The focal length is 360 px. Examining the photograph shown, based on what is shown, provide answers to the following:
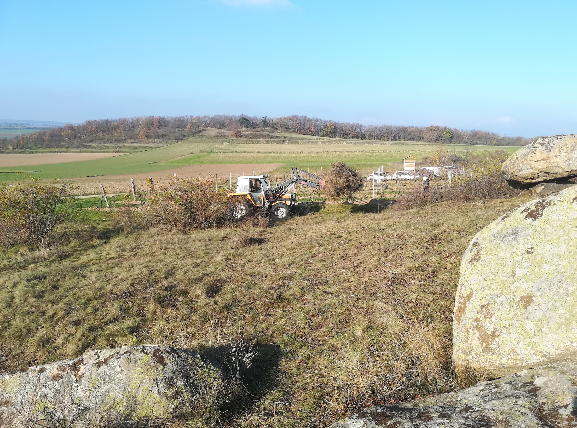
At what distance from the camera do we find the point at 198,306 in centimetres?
683

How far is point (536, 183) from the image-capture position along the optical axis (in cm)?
1124

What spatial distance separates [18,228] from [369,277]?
13.7 metres

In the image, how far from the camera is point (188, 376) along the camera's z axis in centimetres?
352

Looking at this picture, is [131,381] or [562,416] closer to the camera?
[562,416]

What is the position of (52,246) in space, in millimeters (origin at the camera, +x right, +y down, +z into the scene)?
(-8345, 1165, 12820)

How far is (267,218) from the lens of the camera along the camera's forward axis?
1670 centimetres

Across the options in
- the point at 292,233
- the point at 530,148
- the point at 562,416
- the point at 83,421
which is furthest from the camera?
the point at 292,233

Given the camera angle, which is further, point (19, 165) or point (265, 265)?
point (19, 165)

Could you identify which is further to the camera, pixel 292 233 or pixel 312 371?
pixel 292 233

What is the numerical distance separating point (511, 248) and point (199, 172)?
47.1m

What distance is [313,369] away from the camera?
166 inches

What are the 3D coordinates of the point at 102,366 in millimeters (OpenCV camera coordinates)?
(-1753, 1436, 3422)

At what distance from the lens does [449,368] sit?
3590mm

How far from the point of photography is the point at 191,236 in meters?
14.2

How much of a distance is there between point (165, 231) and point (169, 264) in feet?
18.6

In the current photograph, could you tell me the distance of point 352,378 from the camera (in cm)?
363

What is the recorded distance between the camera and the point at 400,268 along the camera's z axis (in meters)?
6.97

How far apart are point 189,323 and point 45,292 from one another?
4602 millimetres

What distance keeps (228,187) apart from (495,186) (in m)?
18.4

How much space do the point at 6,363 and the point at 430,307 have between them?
650 cm

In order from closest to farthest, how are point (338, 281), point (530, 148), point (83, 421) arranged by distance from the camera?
point (83, 421), point (338, 281), point (530, 148)

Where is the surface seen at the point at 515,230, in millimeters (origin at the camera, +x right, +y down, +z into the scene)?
(2199, 159, 3506)
